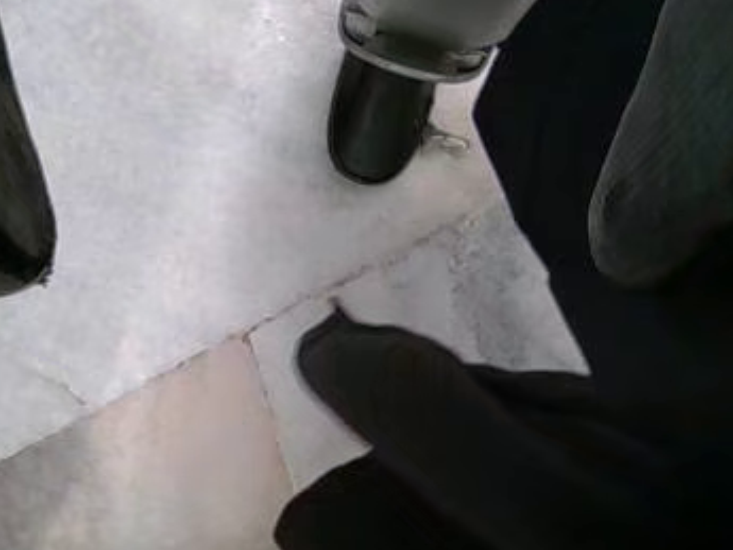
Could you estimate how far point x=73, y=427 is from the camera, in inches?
It's about 23.1 in away.

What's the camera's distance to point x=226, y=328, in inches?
I'd estimate 23.6 in.

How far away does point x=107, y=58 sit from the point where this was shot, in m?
Point x=107, y=58 sits about 0.600 m away.

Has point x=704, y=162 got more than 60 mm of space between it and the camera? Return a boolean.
True

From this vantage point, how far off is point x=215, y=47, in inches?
About 23.9 in from the camera.

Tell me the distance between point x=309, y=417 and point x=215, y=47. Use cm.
27.4 cm

